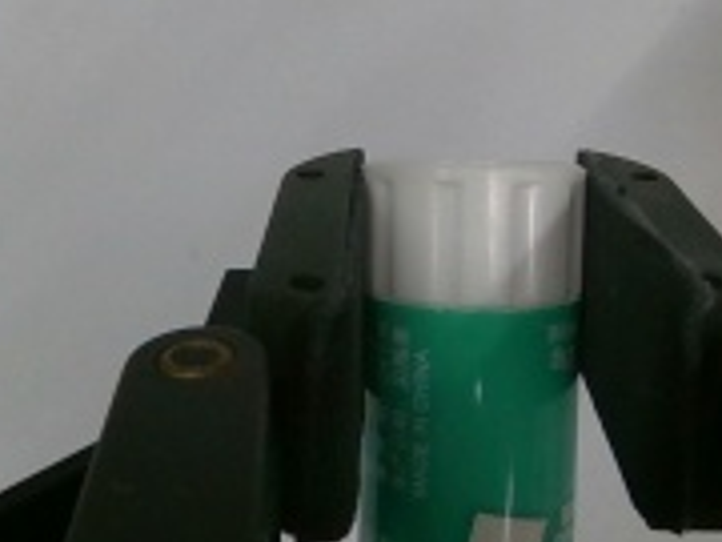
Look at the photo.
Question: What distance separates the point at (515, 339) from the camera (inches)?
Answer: 3.4 in

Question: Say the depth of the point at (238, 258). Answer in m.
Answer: 0.220 m

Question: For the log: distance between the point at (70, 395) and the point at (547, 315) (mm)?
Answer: 164 mm

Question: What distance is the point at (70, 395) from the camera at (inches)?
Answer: 8.7 in

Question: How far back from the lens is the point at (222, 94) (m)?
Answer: 0.223 m

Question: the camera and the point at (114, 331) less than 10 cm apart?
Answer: No

